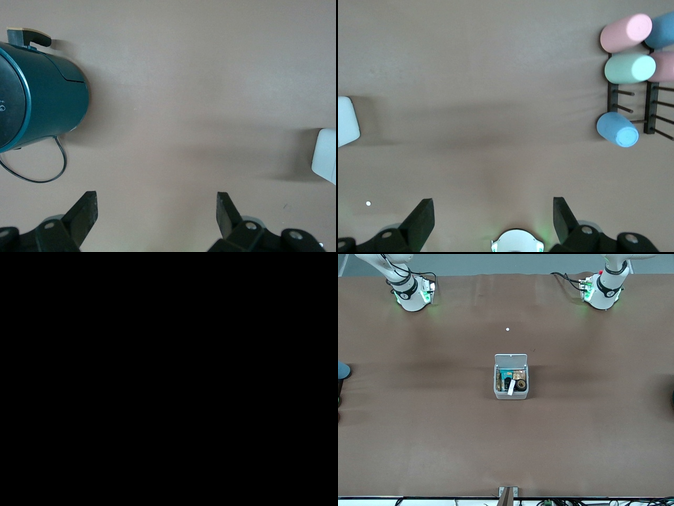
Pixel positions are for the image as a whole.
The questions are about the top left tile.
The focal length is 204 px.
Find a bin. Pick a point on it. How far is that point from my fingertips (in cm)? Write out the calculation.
Where the fingertips would meet: at (157, 205), depth ≈ 16.4 cm
Bin: at (325, 162), depth ≈ 55.4 cm
Forward = object depth - fingertip depth = 55.4 - 16.4 = 39.0 cm
Right of the fingertips ≈ 44.0 cm
Down from the fingertips ≈ 3.2 cm
Total distance = sqrt(forward^2 + right^2 + down^2) = sqrt(39.0^2 + 44.0^2 + 3.2^2) = 58.9 cm
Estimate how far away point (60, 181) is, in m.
0.647
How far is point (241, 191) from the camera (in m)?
0.644
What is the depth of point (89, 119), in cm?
61.3
